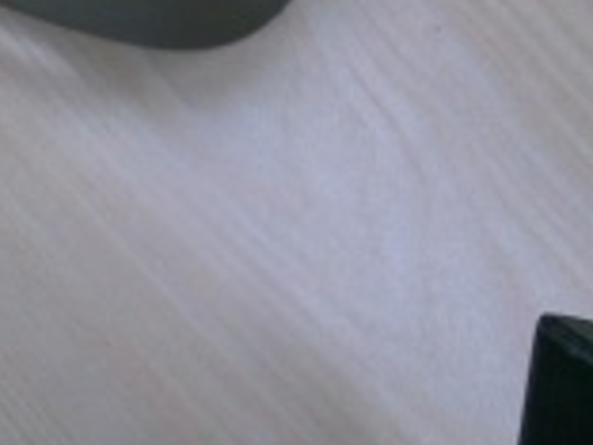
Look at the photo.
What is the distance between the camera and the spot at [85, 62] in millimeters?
183 millimeters.
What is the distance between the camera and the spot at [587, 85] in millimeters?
188 millimeters.
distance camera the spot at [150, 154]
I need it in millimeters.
181 millimeters.
